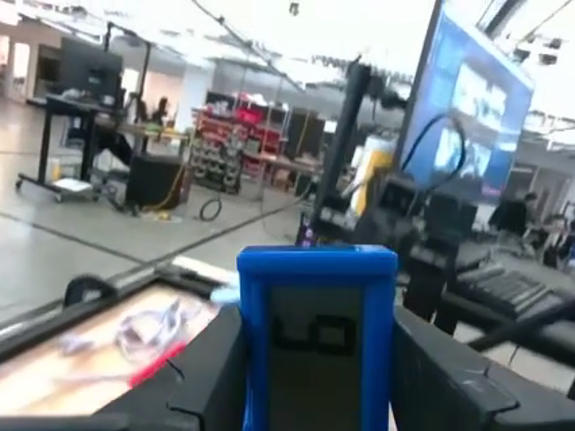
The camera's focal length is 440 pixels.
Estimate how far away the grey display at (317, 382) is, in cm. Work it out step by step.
Real size ≈ 1.9 cm
Edges: (269, 382), (361, 383)
Size in pixels = √((361 - 269)² + (383 - 382)²) = 92 px
Distance from the camera = focal length · real size / size in pixels = 440 · 1.9 / 92 = 9.1 cm
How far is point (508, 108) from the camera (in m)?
1.288
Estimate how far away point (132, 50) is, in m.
5.019
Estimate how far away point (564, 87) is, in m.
4.291
